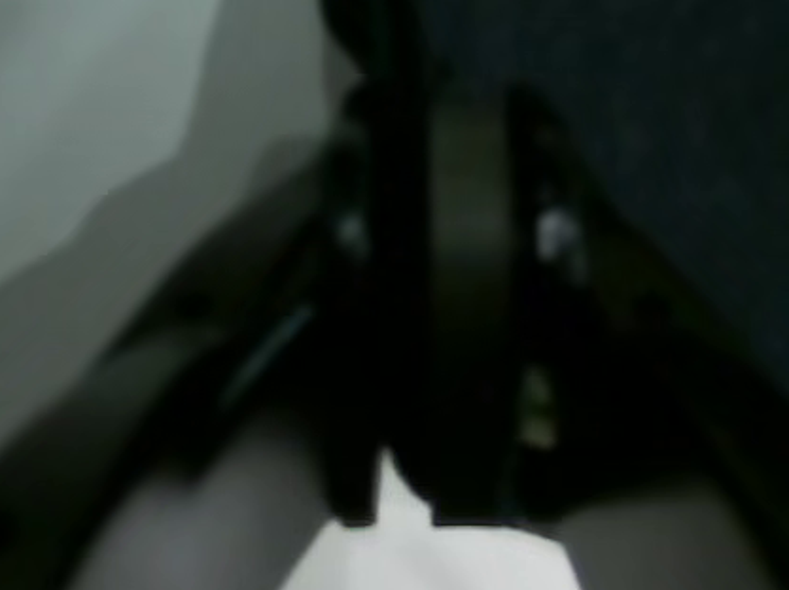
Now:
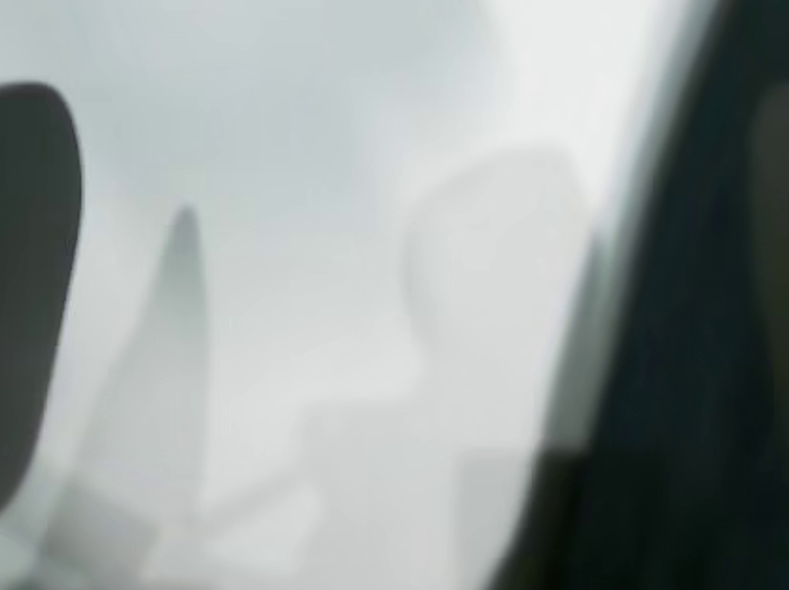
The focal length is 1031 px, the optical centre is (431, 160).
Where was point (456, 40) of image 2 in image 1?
out of view
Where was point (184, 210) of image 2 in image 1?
out of view
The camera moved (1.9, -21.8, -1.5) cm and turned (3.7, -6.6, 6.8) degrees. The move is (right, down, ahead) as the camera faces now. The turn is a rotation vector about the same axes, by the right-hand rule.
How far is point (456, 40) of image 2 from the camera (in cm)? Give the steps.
Same point in image 1: out of view, so can't triangulate
Depth ≈ 16.8 cm
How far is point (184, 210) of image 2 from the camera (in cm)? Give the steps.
Same point in image 1: out of view, so can't triangulate
Depth ≈ 16.6 cm
